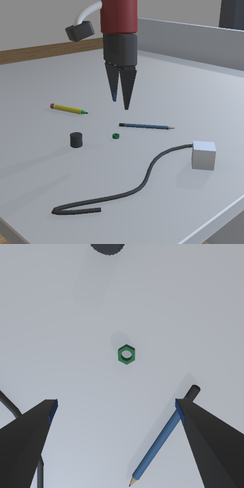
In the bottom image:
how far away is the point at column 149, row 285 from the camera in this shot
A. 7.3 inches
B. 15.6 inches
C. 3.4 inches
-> A
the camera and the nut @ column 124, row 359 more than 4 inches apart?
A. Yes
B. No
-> A
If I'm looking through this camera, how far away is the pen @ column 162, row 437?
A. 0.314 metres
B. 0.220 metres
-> B
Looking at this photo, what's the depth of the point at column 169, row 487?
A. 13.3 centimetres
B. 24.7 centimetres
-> B
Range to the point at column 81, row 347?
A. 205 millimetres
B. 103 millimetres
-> A
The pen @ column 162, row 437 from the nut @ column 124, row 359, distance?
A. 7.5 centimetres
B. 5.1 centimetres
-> A
